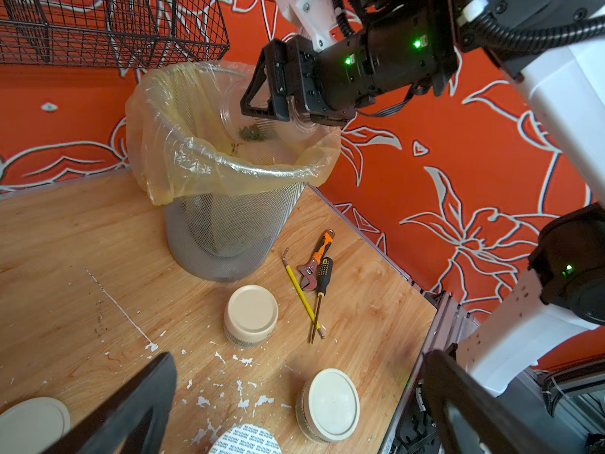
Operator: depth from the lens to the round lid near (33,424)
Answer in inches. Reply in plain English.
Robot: The z-distance from the camera to the round lid near (33,424) is 11.3 inches.
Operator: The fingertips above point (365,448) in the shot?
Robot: Yes.
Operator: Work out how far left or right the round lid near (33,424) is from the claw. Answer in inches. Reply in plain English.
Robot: The sideways correction needed to align the end effector with the round lid near (33,424) is 11.8 inches to the left.
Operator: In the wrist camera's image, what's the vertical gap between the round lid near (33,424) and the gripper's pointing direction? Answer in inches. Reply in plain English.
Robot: In the gripper's frame, the round lid near (33,424) sits relative to its pointing line, up or down, at 9.3 inches down.
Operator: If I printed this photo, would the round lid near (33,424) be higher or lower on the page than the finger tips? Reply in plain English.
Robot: In the photo, the round lid near (33,424) appears lower than the finger tips.
